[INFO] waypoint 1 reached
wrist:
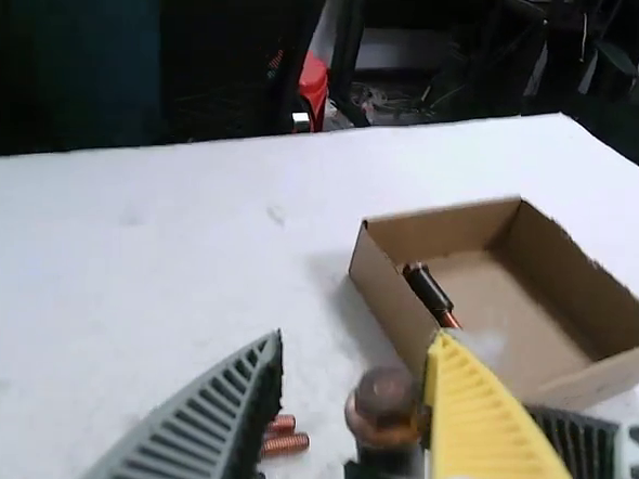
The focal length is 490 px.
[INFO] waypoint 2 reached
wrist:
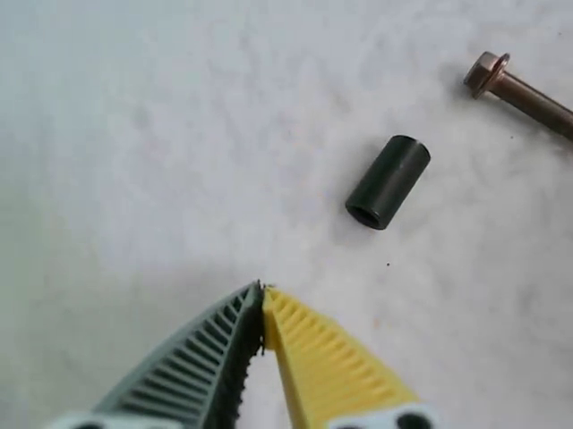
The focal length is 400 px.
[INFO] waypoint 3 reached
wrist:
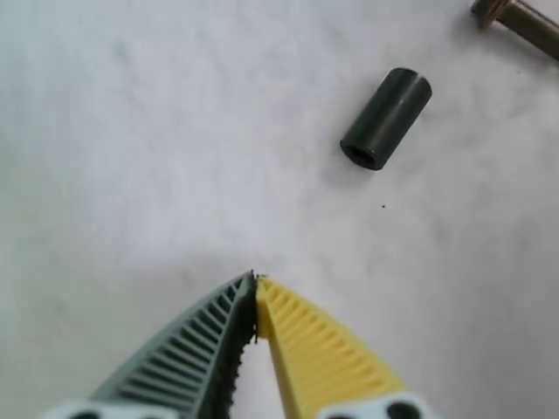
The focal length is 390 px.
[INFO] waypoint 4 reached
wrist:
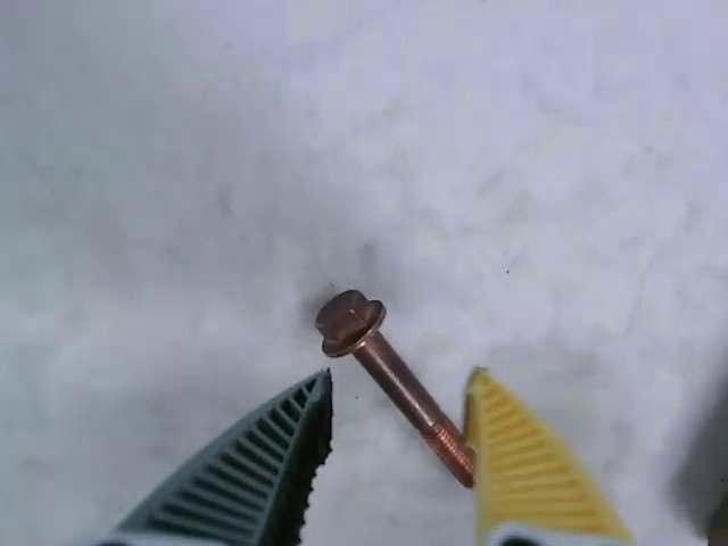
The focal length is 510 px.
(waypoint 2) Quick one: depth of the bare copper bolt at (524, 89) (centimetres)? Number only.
17.3
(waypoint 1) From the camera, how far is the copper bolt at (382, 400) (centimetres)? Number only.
12.1
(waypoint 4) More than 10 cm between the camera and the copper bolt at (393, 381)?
Yes.
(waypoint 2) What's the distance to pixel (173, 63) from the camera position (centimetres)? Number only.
19.5
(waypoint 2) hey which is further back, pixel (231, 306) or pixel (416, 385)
pixel (416, 385)
